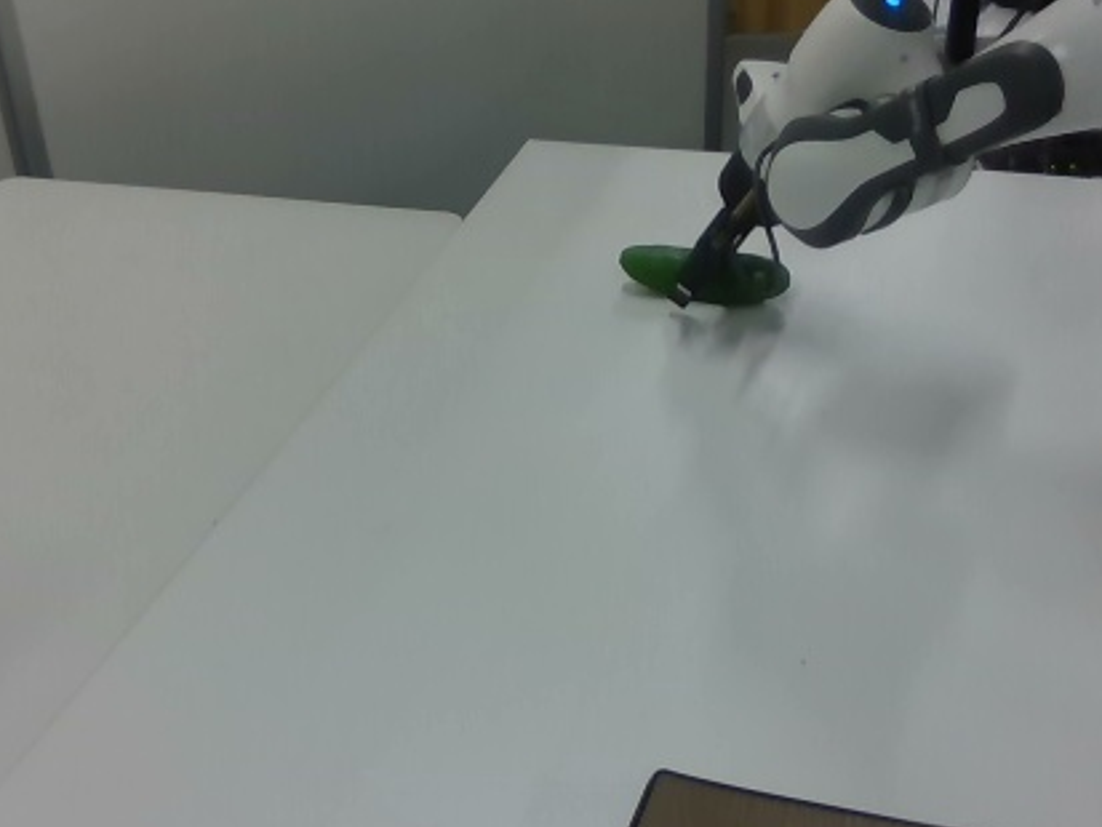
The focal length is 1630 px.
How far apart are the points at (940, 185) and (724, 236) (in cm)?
22.0
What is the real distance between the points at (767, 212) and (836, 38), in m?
0.19
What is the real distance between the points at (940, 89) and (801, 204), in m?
0.14
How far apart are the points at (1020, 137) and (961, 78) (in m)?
0.06
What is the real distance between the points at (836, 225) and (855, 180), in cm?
4.3
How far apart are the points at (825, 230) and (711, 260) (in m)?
0.21
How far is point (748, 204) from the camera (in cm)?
144.4
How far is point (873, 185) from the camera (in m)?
1.22
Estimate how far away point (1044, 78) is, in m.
1.11
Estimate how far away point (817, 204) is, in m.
1.25
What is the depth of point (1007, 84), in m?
1.12
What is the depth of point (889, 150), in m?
1.20
